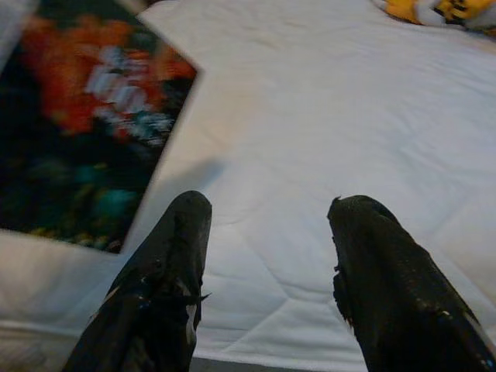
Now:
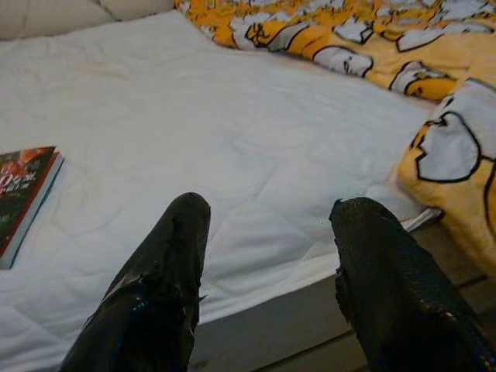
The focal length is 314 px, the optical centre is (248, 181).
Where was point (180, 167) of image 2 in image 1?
[332, 168]
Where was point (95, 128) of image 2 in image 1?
[241, 102]
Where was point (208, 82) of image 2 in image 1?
[373, 63]
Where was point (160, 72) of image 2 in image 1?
[315, 45]
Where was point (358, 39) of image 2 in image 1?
out of view
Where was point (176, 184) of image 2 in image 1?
[324, 190]
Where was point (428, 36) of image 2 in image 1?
out of view
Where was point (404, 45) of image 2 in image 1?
out of view
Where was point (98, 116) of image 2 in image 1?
[244, 89]
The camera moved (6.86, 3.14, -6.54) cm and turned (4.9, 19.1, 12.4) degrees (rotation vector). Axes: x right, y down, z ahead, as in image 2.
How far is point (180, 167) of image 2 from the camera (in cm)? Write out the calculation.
Match in image 1: (332, 168)
Lens distortion: small
Without the rotation = (332, 168) rotated by (-4.9, -19.1, -12.4) degrees = (224, 189)
Parallax in x = 224 - 180 = 44 px
Pixels from centre = 224 - 248 = -24 px
Depth = (focal length · move right - pixels from centre · move ahead) / parallax = (314 · 6.86 - (-24) · (-6.54)) / 44 = (2154.04 - 156.96) / 44 = 1997.08 / 44 = 45.4 cm
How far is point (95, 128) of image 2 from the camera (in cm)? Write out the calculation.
Match in image 1: (241, 102)
Lens distortion: small
Without the rotation = (241, 102) rotated by (-4.9, -19.1, -12.4) degrees = (118, 141)
Parallax in x = 118 - 95 = 23 px
Pixels from centre = 118 - 248 = -130 px
Depth = (focal length · move right - pixels from centre · move ahead) / parallax = (314 · 6.86 - (-130) · (-6.54)) / 23 = (2154.04 - 850.2) / 23 = 1303.84 / 23 = 56.7 cm
